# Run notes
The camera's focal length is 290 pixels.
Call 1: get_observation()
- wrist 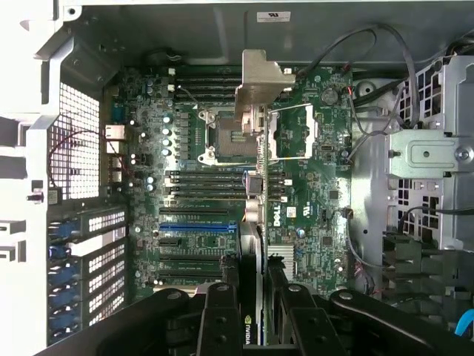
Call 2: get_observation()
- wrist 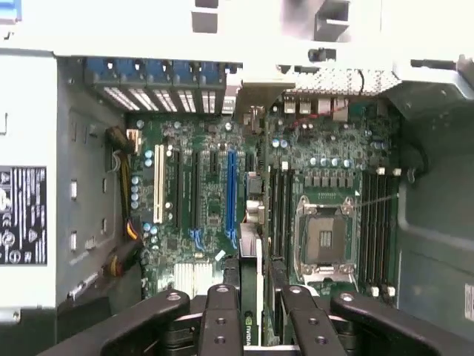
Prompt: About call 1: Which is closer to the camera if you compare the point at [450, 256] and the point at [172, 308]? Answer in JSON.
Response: {"estimate": "point at [172, 308]"}

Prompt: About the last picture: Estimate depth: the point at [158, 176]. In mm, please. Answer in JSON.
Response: {"estimate_mm": 322}

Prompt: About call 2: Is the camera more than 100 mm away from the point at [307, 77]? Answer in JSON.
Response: {"estimate": true}

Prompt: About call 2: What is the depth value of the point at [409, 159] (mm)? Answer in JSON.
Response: {"estimate_mm": 342}

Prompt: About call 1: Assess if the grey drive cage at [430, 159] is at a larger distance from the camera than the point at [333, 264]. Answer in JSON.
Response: {"estimate": false}

